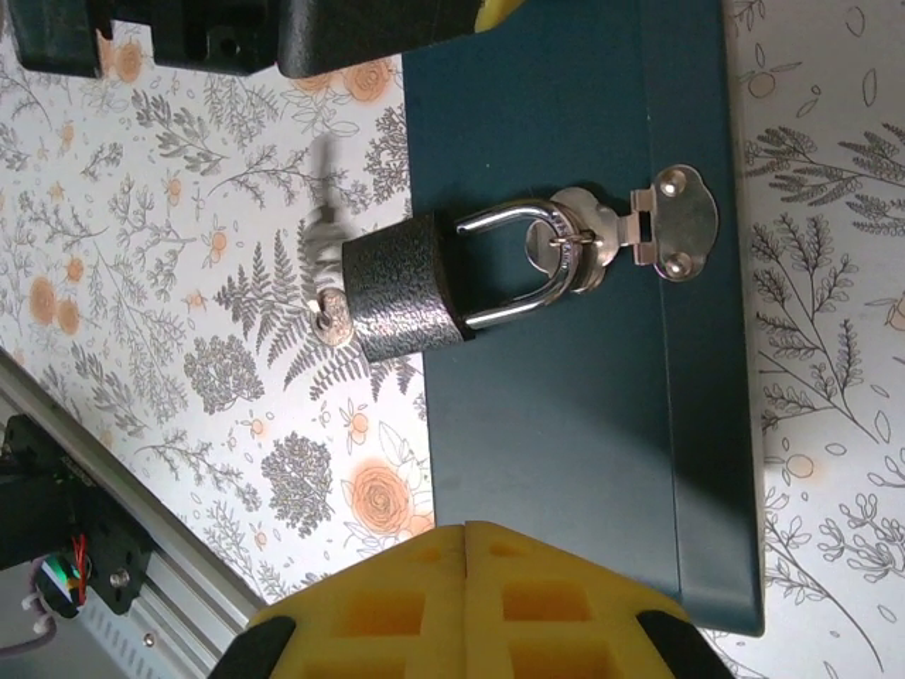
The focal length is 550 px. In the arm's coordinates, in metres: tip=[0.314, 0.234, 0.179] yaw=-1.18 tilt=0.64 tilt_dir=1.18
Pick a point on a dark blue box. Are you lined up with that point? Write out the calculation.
Dark blue box: at (566, 425)
Going straight down, the gripper lands at: (546, 485)
Offset right in the picture ≈ 0.005 m
Offset up in the picture ≈ 0.015 m
Picture right, in the arm's axes = (cos(yaw), sin(yaw)) = (cos(-1.18), sin(-1.18)) = (0.381, -0.925)
Picture up, in the arm's axes = (-sin(yaw), cos(yaw)) = (0.925, 0.381)
Move = offset right × picture right + offset up × picture up = 0.005 × (0.381, -0.925) + 0.015 × (0.925, 0.381) = (0.016, 0.001) m
Goal = tip + move = (0.314, 0.234) + (0.016, 0.001) = (0.330, 0.235) m
Length of the move = √(0.016² + 0.001²) = 0.016 m
Lined up (within 0.02 m)? 0.016 < 0.02, so yes
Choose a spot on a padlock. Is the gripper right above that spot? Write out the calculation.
Padlock: at (403, 304)
Going straight down, the gripper lands at: (546, 485)
Offset right in the picture ≈ -0.029 m
Offset up in the picture ≈ 0.043 m
Picture right, in the arm's axes = (cos(yaw), sin(yaw)) = (cos(-1.18), sin(-1.18)) = (0.381, -0.925)
Picture up, in the arm's axes = (-sin(yaw), cos(yaw)) = (0.925, 0.381)
Move = offset right × picture right + offset up × picture up = -0.029 × (0.381, -0.925) + 0.043 × (0.925, 0.381) = (0.029, 0.043) m
Goal = tip + move = (0.314, 0.234) + (0.029, 0.043) = (0.343, 0.277) m
Length of the move = √(0.029² + 0.043²) = 0.052 m
Lined up (within 0.02 m)? 0.052 ≥ 0.02, so no
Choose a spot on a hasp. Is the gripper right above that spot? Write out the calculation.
Hasp: at (665, 219)
Going straight down, the gripper lands at: (546, 485)
Offset right in the picture ≈ 0.028 m
Offset up in the picture ≈ 0.059 m
Picture right, in the arm's axes = (cos(yaw), sin(yaw)) = (cos(-1.18), sin(-1.18)) = (0.381, -0.925)
Picture up, in the arm's axes = (-sin(yaw), cos(yaw)) = (0.925, 0.381)
Move = offset right × picture right + offset up × picture up = 0.028 × (0.381, -0.925) + 0.059 × (0.925, 0.381) = (0.065, -0.003) m
Goal = tip + move = (0.314, 0.234) + (0.065, -0.003) = (0.379, 0.231) m
Length of the move = √(0.065² + (-0.003)²) = 0.065 m
Lined up (within 0.02 m)? 0.065 ≥ 0.02, so no
